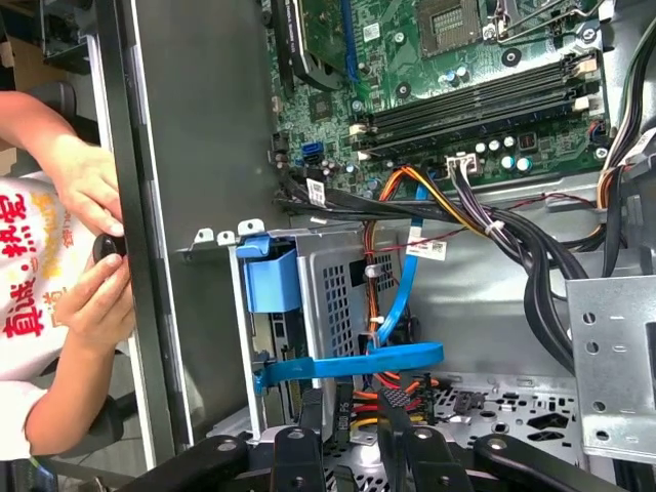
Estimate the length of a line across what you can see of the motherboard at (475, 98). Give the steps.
Physical span ≈ 24.6 cm
Opposite edges: (273, 98), (604, 98)
Span in pixels = 604 − 273 = 331 px
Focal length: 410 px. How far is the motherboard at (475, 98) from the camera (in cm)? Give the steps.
Depth = focal length × physical span ÷ span in pixels = 410 × 24.6 ÷ 331 = 30.5 cm
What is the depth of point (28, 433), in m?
0.593
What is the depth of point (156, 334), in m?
0.227
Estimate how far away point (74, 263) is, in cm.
72.8
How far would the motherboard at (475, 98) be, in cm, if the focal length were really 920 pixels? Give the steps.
Depth = focal length × physical span ÷ span in pixels = 920 × 24.6 ÷ 331 = 68.4 cm
